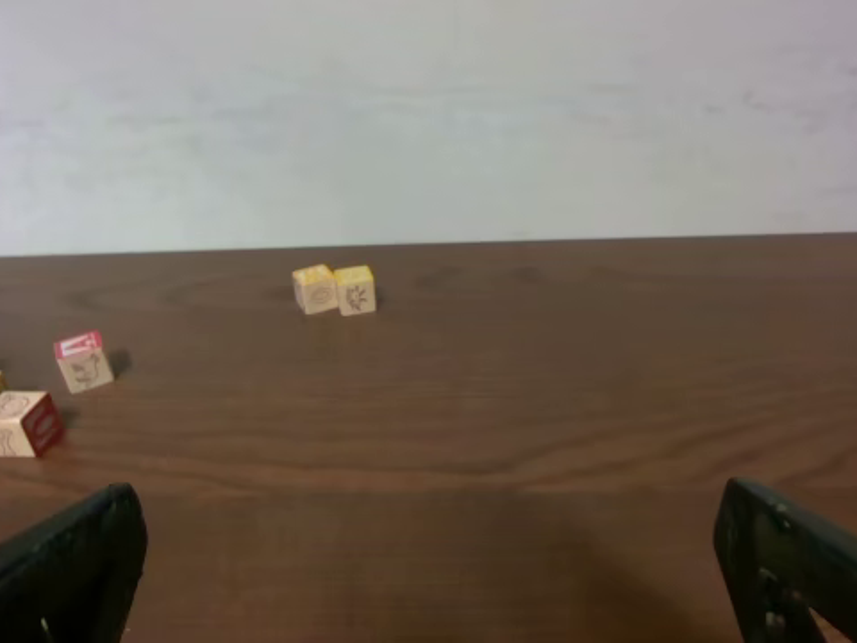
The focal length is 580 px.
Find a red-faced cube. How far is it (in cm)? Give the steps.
Location: (20, 427)
Edge pixels: (18, 392), (18, 456)
Apparent size = 456 - 392 = 64 px
Physical size ≈ 3.9 cm
Distance from the camera = focal length · physical size / apparent size = 580 · 3.9 / 64 = 35.3 cm
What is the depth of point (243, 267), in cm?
58.3
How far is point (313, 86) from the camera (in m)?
0.532
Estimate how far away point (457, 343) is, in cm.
45.0
